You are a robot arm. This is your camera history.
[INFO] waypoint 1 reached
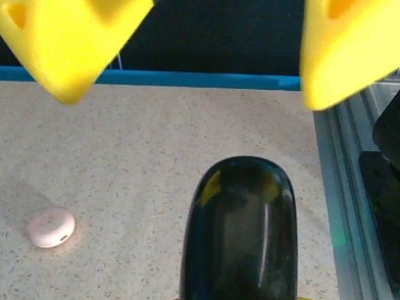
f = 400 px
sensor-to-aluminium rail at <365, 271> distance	411 mm
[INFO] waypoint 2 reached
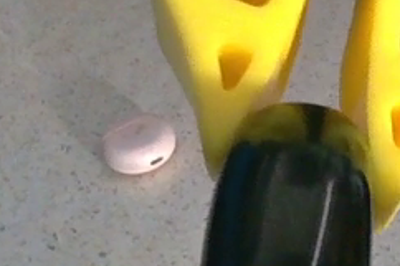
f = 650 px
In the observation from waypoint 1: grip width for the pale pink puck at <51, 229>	48 mm
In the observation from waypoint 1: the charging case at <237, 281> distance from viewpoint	59 mm
